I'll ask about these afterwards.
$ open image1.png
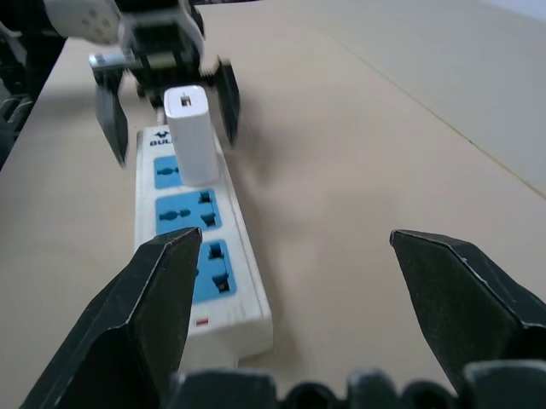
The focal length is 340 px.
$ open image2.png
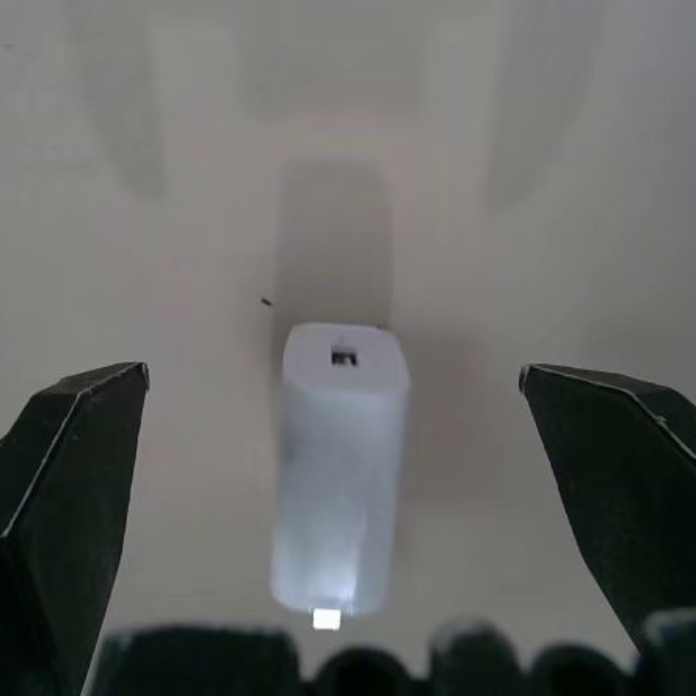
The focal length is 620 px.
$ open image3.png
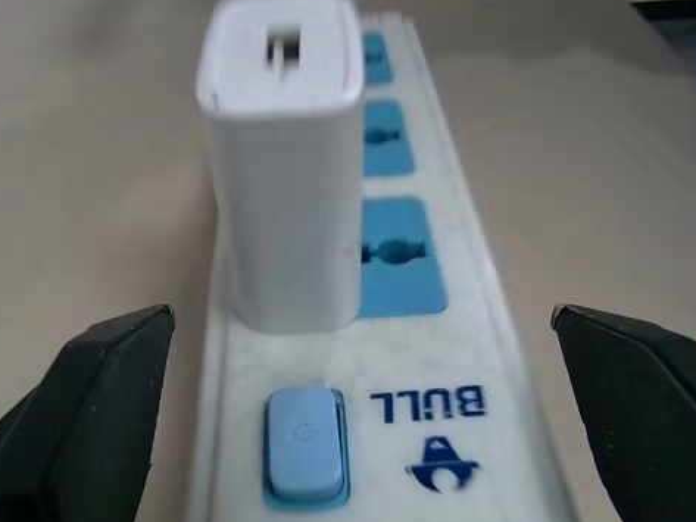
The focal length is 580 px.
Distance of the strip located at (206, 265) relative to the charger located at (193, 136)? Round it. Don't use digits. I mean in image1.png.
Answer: seven centimetres
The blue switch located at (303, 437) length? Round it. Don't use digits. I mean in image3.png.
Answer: two centimetres
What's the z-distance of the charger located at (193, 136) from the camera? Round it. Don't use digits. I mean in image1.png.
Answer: eighteen centimetres
